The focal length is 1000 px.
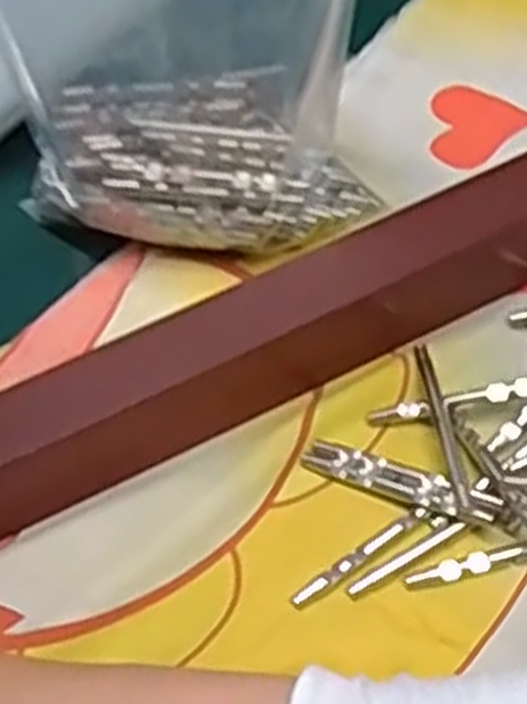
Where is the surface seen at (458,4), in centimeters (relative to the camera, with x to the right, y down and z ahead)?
(8.4, -14.5, 44.7)

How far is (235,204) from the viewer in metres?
0.372

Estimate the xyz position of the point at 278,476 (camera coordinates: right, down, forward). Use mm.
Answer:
(5, 42, 335)

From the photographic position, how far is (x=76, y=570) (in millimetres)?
321

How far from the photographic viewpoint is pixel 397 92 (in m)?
0.431

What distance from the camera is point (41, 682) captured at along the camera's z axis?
0.261 meters

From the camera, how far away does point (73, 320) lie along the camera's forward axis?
1.279ft

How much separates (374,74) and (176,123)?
0.327ft

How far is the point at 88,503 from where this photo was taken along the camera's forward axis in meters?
0.340

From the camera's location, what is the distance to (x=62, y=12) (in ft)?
1.537

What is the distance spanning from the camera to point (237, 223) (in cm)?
37.3

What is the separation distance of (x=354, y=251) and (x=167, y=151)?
0.083 m

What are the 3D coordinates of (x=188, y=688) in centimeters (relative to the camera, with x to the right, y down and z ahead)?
(-2.0, 8.6, 25.3)

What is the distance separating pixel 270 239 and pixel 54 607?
14.9 centimetres

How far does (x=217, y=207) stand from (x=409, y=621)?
16.1cm

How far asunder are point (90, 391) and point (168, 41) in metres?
0.224

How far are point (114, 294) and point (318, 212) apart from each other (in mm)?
81

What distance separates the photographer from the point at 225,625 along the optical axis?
30.9cm
